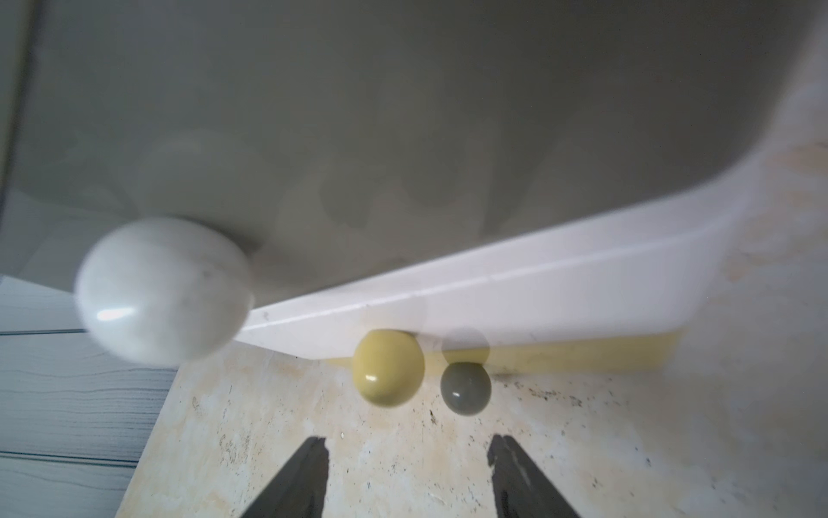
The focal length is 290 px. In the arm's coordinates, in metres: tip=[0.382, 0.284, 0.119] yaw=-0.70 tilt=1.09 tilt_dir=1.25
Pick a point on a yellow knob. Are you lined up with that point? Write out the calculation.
Yellow knob: pixel (389, 360)
Going straight down, the gripper lands at: (514, 445)
Gap right in the picture ≈ -0.006 m
Gap up in the picture ≈ 0.024 m
Picture right, in the arm's axes = (cos(yaw), sin(yaw)) = (cos(-0.70), sin(-0.70)) = (0.765, -0.644)
Picture up, in the arm's axes = (-sin(yaw), cos(yaw)) = (0.644, 0.765)
Move = gap right × picture right + gap up × picture up = -0.006 × (0.765, -0.644) + 0.024 × (0.644, 0.765) = (0.011, 0.022) m
Goal = tip + move = (0.382, 0.284) + (0.011, 0.022) = (0.393, 0.306) m
Length of the move = √(0.011² + 0.022²) = 0.025 m
Lined up (within 0.02 m)? 0.025 ≥ 0.02, so no
